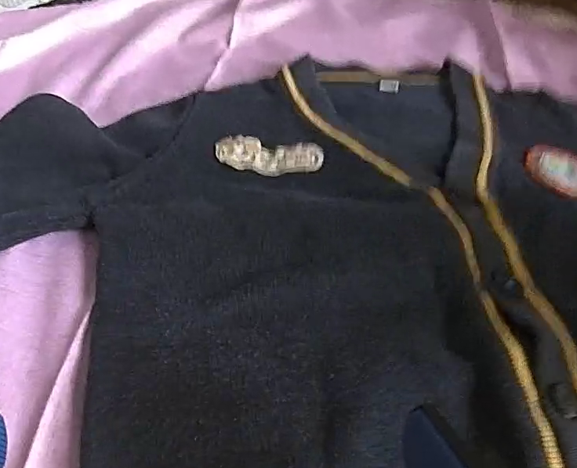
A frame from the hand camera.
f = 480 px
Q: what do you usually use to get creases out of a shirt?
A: A clothes iron
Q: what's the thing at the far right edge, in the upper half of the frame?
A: It's a rounded patch with a red border and a pale centre, partly cut off by the frame.
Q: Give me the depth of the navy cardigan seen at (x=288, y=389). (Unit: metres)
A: 0.154 m
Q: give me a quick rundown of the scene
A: A dark button-front garment with yellow-gold trim is laid out on shiny pink-purple fabric. It has a pale patch on one side of the chest and a red-edged patch on the other. One sleeve extends out of frame to the left.
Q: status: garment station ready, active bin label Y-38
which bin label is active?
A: Y-38
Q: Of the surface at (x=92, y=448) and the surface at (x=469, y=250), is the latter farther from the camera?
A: yes
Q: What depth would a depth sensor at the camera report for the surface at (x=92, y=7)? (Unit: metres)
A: 0.435 m
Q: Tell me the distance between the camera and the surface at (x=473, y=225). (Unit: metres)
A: 0.213 m
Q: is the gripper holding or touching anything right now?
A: No grip is visible; there's only a dark blue shape at the bottom edge that may be part of the gripper, and it isn't clearly holding anything.
